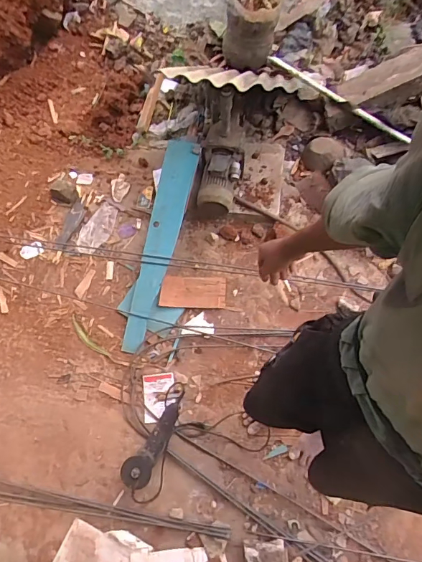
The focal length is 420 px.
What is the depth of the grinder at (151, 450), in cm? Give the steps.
Edges: (173, 402), (130, 489)
Real size ≈ 32.1 cm
Size in the image = √((173 - 130)² + (489 - 402)²) = 97 px
Distance = focal length · real size / size in the image = 420 · 32.1 / 97 = 139.0 cm
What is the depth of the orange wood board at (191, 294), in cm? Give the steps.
Edges: (160, 290), (226, 292)
Real size ≈ 25.9 cm
Size in the image = √((226 - 160)² + (292 - 290)²) = 66 px
Distance = focal length · real size / size in the image = 420 · 25.9 / 66 = 164.8 cm
